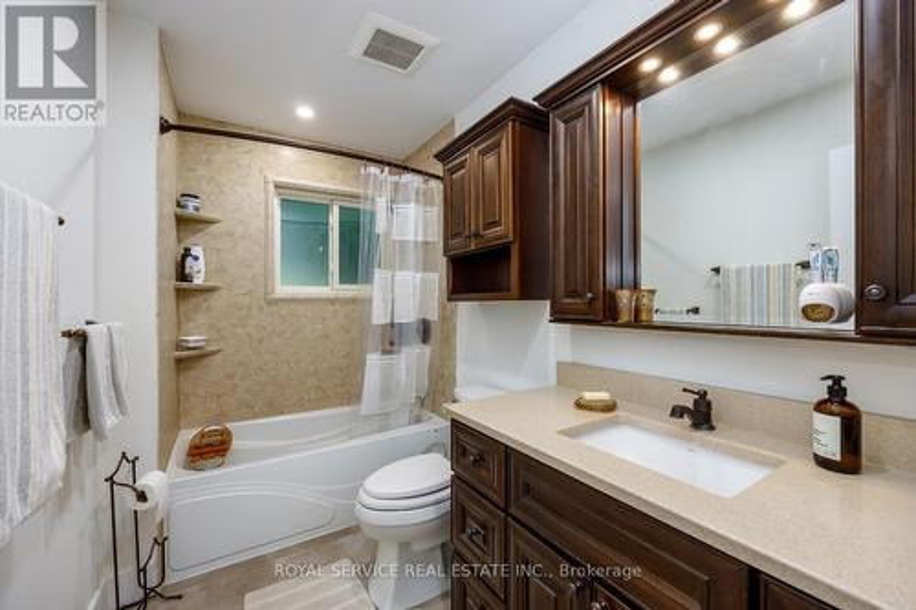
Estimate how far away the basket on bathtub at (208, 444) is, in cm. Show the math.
Edge pixels: (186, 447), (231, 447)
True size ~ 26.6 cm
Size in pixels = 231 - 186 = 45 px
Focal length ~ 370 px
Distance from the camera = focal length * true size / size in pixels = 370 * 26.6 / 45 = 218.7 cm
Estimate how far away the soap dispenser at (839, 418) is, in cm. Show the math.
Edge pixels: (837, 374), (836, 472)
True size ~ 21.6 cm
Size in pixels = sqrt((837 - 836)**2 + (472 - 374)**2) = 98 px
Distance from the camera = focal length * true size / size in pixels = 370 * 21.6 / 98 = 81.6 cm
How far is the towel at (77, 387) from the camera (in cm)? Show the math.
Edge pixels: (73, 336), (77, 437)
True size ~ 33.2 cm
Size in pixels = sqrt((77 - 73)**2 + (437 - 336)**2) = 101 px
Distance from the camera = focal length * true size / size in pixels = 370 * 33.2 / 101 = 121.6 cm
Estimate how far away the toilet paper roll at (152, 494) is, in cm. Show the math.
Edge pixels: (155, 470), (155, 522)
True size ~ 21.2 cm
Size in pixels = 522 - 470 = 52 px
Distance from the camera = focal length * true size / size in pixels = 370 * 21.2 / 52 = 150.8 cm
